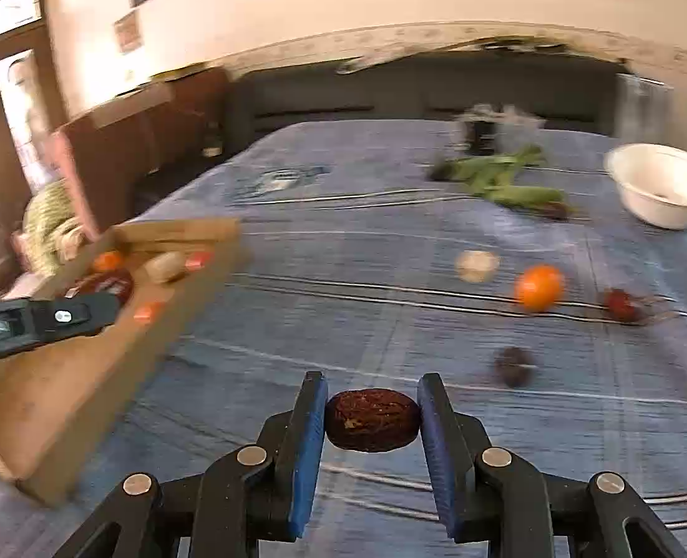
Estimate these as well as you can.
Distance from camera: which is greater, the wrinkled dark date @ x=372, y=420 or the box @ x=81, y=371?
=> The box is further.
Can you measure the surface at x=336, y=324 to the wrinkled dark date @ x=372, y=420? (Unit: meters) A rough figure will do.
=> Approximately 0.17 m.
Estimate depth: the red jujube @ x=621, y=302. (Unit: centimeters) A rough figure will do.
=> 23 cm.
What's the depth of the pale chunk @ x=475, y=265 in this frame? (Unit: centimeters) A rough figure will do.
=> The camera is 29 cm from the pale chunk @ x=475, y=265.
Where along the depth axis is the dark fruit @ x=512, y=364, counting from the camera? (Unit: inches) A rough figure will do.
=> Maybe 8 in.
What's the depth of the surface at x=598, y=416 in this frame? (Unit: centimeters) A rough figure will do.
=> Approximately 18 cm.
